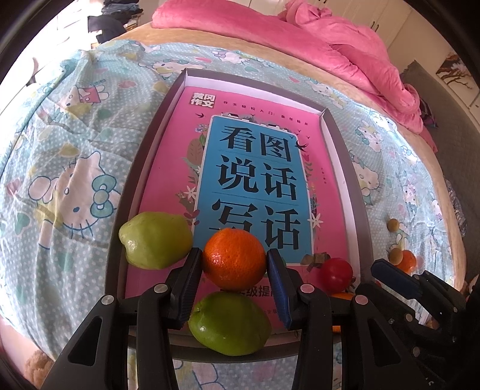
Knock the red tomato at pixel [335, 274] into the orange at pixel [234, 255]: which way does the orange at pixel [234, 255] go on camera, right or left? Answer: Left
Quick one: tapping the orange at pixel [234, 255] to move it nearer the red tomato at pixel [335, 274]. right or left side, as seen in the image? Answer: Left
